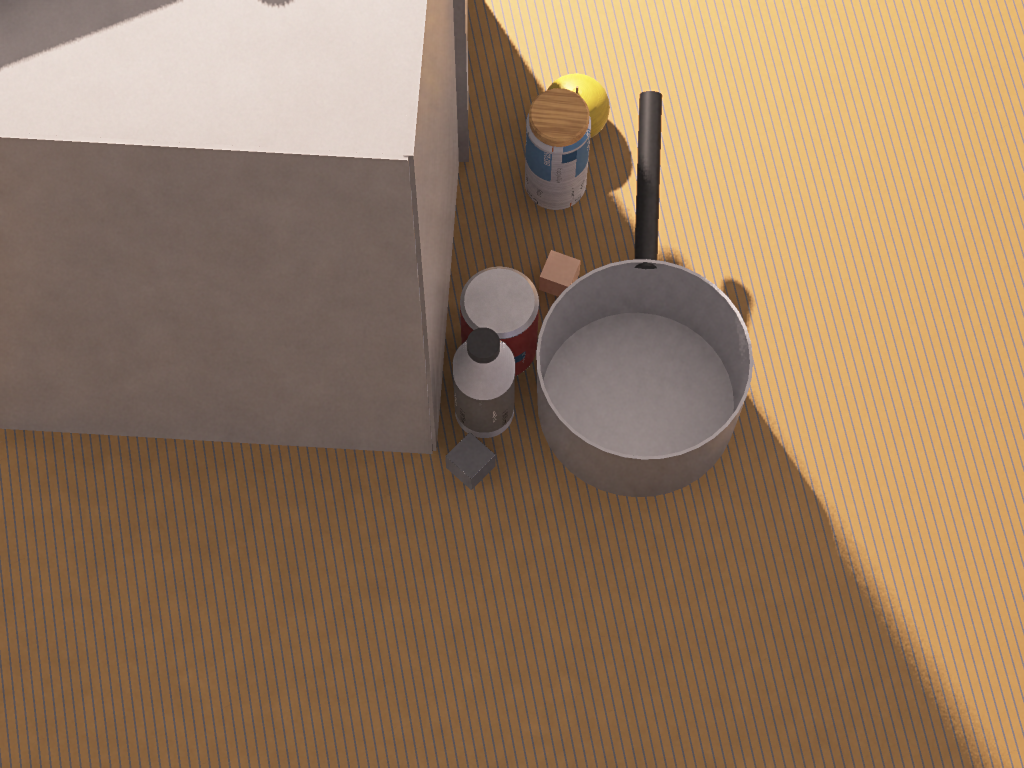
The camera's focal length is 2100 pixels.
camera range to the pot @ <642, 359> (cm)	206
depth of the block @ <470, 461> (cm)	199
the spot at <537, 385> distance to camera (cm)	198
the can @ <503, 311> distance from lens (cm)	196
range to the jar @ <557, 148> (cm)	200
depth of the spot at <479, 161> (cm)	214
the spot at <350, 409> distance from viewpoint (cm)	193
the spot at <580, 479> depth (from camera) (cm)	202
